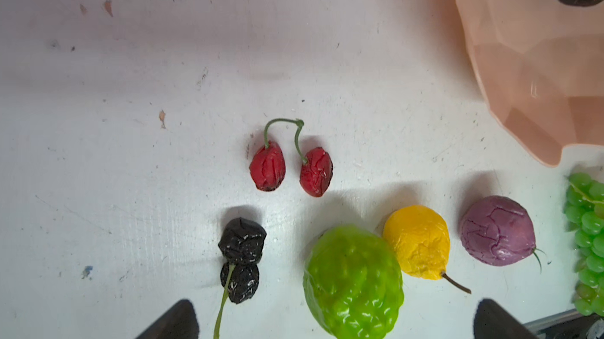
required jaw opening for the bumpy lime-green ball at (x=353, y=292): 6.9 cm
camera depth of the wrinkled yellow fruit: 22.3 cm
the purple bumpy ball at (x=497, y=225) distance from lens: 24.8 cm
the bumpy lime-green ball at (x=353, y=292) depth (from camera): 18.7 cm
